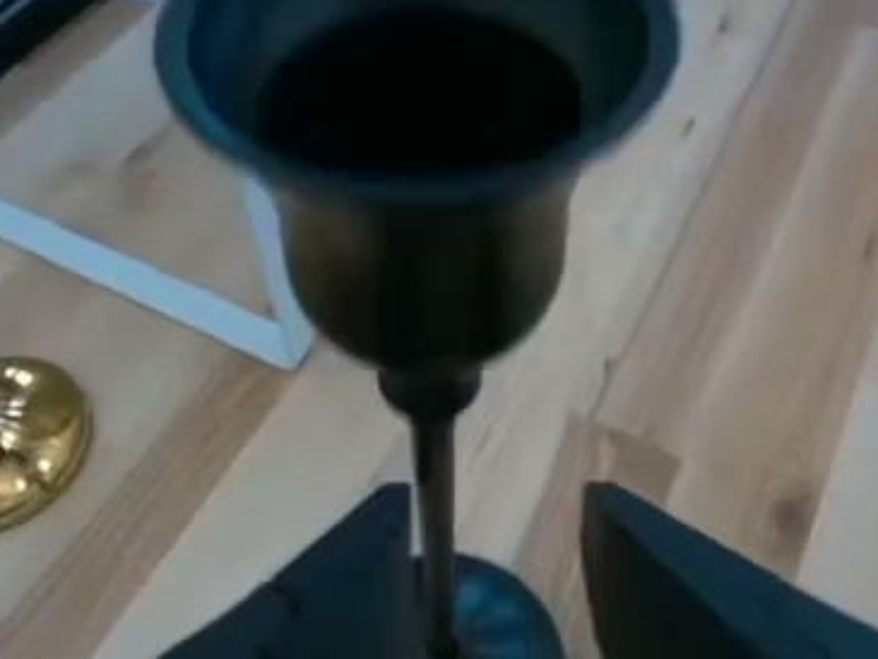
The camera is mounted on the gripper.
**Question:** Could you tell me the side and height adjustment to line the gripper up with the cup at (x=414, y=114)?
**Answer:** left: 11 mm, then up: 55 mm

